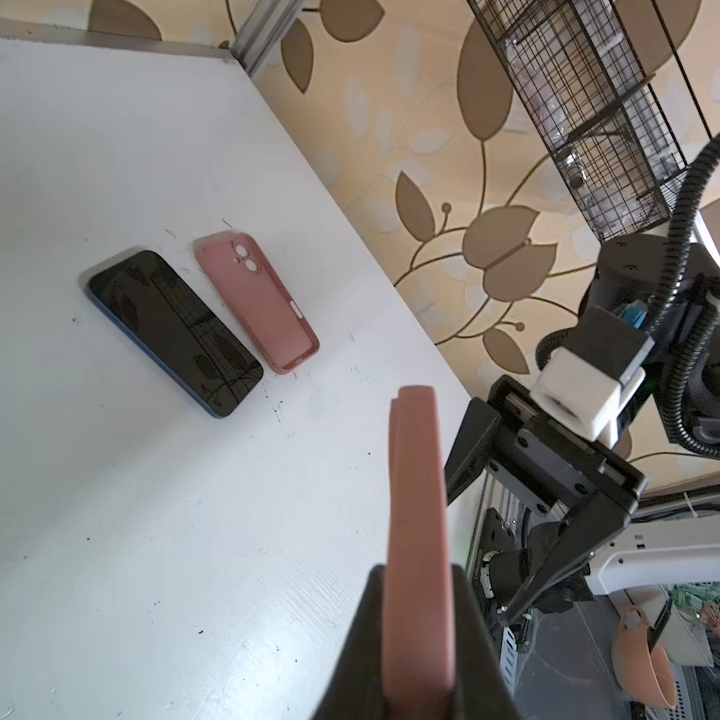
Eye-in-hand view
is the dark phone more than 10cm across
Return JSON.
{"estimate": false}

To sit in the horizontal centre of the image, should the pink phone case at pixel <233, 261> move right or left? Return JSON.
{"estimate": "right"}

